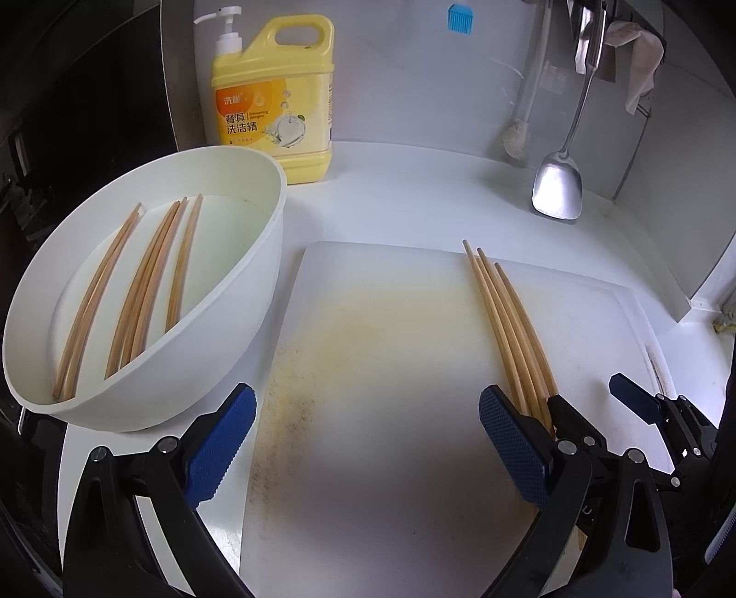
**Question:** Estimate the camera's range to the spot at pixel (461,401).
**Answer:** 6.1 inches

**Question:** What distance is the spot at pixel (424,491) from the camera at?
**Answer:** 4.8 inches

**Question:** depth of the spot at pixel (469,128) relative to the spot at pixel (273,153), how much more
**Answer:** 2.0 inches

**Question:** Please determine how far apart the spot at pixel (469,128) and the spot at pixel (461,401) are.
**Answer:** 14.6 inches

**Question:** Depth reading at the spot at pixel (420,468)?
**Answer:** 5.1 inches

